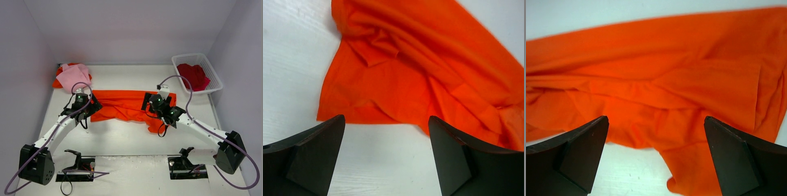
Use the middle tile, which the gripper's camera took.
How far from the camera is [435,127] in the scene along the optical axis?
4.95 inches

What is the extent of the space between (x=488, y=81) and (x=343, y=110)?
287 millimetres

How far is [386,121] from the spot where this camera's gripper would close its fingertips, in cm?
10.0

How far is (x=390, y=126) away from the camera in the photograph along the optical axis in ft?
0.850

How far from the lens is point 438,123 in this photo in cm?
12.0

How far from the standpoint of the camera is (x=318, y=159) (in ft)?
0.325

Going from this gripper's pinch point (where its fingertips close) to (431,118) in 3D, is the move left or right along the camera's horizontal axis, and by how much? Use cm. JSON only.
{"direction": "right", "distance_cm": 4.0}

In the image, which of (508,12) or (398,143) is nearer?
(398,143)

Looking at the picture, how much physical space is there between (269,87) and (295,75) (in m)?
0.030

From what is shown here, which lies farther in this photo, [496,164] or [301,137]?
[301,137]

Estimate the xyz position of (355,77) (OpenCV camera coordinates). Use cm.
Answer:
(-4.8, -3.1, 21.5)

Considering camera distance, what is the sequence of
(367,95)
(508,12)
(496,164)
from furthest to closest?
(508,12), (367,95), (496,164)

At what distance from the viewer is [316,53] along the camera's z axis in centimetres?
19.2

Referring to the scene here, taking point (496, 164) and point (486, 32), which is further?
point (486, 32)

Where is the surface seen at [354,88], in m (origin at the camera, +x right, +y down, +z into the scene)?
(-0.050, -0.017, 0.216)

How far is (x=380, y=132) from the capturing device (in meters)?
0.254

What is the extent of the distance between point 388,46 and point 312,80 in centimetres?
10.5

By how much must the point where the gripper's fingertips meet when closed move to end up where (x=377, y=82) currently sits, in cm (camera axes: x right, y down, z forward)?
(-1.4, -4.2, 8.0)

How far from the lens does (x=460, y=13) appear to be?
0.884 feet

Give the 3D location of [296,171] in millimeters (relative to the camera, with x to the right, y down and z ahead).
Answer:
(-46, 34, 76)

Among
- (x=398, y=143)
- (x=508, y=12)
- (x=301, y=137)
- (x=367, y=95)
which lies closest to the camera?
(x=301, y=137)

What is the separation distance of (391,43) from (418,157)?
21.0 centimetres

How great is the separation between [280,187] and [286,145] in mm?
19

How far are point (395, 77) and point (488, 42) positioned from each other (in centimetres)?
20.7

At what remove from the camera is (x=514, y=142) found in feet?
1.241

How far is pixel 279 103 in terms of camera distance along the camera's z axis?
0.186 metres

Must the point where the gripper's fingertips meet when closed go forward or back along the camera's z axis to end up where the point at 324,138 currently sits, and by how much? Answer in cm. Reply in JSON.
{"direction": "back", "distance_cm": 4.2}
